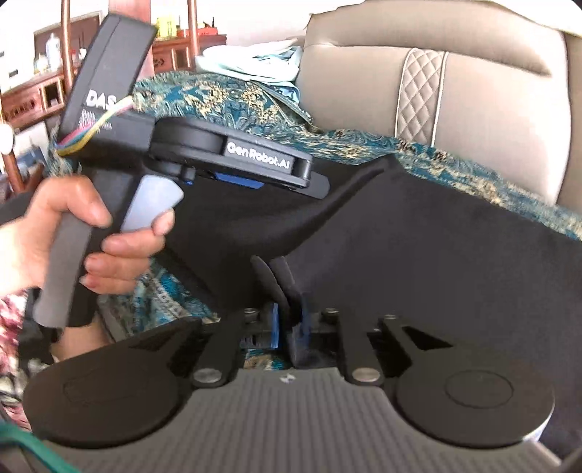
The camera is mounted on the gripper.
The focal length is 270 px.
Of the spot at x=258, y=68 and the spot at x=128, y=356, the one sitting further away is the spot at x=258, y=68.
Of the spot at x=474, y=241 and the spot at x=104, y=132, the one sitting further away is the spot at x=474, y=241.
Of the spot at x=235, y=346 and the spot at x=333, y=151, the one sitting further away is the spot at x=333, y=151.
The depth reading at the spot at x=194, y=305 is 19.3 centimeters.
